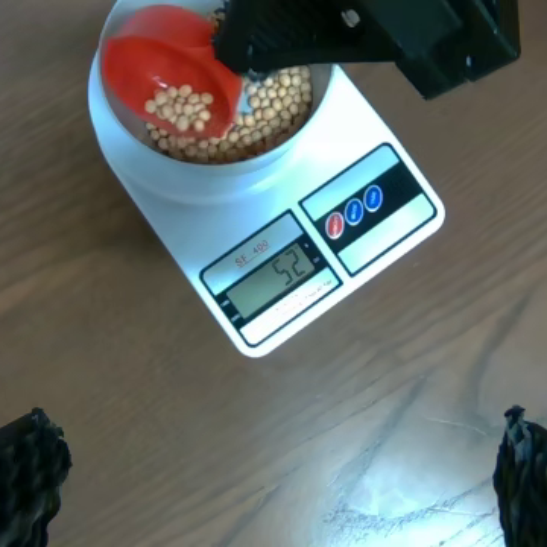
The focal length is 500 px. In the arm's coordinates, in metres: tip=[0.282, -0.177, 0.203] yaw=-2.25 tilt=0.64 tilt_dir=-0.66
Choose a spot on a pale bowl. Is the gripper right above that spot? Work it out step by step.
Pale bowl: pixel (123, 145)
Spot straight below the gripper: (287, 391)
Error right in the picture ≈ -0.084 m
Error up in the picture ≈ 0.125 m
Picture right, in the arm's axes = (cos(yaw), sin(yaw)) = (cos(-2.25), sin(-2.25)) = (-0.628, -0.778)
Picture up, in the arm's axes = (-sin(yaw), cos(yaw)) = (0.778, -0.628)
Move = error right × picture right + error up × picture up = -0.084 × (-0.628, -0.778) + 0.125 × (0.778, -0.628) = (0.150, -0.013) m
New position = tip + move = (0.282, -0.177) + (0.150, -0.013) = (0.432, -0.190) m
Distance to move = √(0.150² + (-0.013)²) = 0.151 m
Lined up (within 0.02 m)? 0.151 ≥ 0.02, so no
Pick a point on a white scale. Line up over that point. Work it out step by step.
White scale: pixel (404, 242)
Spot straight below the gripper: (287, 391)
Error right in the picture ≈ 0.071 m
Error up in the picture ≈ 0.089 m
Picture right, in the arm's axes = (cos(yaw), sin(yaw)) = (cos(-2.25), sin(-2.25)) = (-0.628, -0.778)
Picture up, in the arm's axes = (-sin(yaw), cos(yaw)) = (0.778, -0.628)
Move = error right × picture right + error up × picture up = 0.071 × (-0.628, -0.778) + 0.089 × (0.778, -0.628) = (0.025, -0.111) m
New position = tip + move = (0.282, -0.177) + (0.025, -0.111) = (0.307, -0.288) m
Distance to move = √(0.025² + (-0.111)²) = 0.114 m
Lined up to begin with (within 0.02 m)? 0.114 ≥ 0.02, so no
